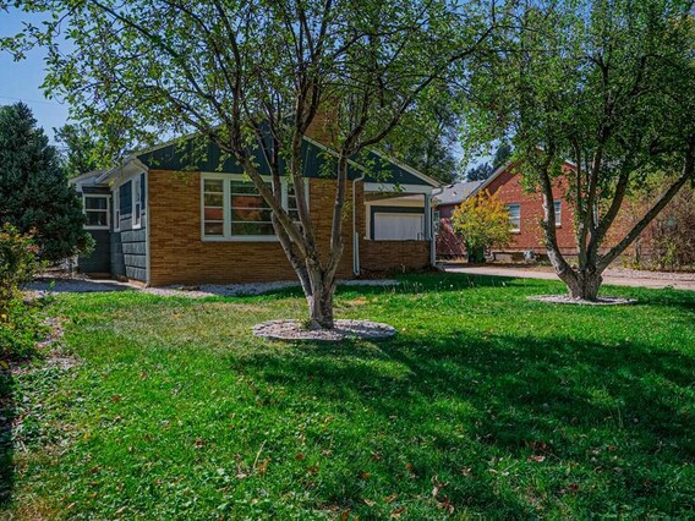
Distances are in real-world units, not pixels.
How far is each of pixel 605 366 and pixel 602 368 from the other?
113 millimetres

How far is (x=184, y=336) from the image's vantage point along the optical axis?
6552 mm

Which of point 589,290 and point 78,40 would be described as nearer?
point 78,40

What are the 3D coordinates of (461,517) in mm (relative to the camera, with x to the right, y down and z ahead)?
(521, 1171, 2541)

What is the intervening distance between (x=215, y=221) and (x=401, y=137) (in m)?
7.60

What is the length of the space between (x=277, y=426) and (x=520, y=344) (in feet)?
10.8

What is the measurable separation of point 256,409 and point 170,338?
2.91 metres

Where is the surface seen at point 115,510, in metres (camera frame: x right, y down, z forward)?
(-1.06, 1.14, 2.59)

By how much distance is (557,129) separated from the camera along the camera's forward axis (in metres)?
8.84

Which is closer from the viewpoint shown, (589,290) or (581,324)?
(581,324)

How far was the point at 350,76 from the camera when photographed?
614cm

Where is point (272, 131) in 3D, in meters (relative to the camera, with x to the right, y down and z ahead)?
(-0.91, -1.57, 6.86)

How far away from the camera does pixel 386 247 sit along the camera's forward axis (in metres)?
16.6

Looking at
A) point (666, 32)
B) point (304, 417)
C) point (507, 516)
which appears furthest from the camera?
point (666, 32)

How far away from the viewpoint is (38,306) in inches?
266

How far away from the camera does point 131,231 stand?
14655 mm

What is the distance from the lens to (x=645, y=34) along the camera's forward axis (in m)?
8.52

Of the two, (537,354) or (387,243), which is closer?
(537,354)

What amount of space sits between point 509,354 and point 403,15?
3602 mm

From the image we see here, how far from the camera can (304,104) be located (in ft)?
21.3

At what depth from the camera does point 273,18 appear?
5864 millimetres

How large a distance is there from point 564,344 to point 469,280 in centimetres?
774

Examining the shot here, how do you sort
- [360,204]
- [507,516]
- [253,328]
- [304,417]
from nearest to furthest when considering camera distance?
[507,516] < [304,417] < [253,328] < [360,204]
